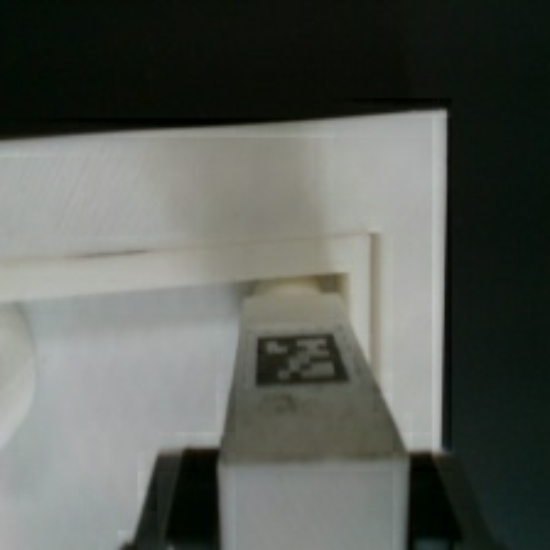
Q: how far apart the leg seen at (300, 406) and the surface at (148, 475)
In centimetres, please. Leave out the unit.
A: 11.2
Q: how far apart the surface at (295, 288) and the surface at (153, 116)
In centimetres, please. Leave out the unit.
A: 6.5
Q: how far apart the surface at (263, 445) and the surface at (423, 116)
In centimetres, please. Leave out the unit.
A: 8.5
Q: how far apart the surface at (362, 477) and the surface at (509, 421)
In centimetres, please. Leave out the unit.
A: 13.1
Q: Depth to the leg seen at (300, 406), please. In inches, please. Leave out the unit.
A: 2.8
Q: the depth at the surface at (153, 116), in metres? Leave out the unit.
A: 0.144
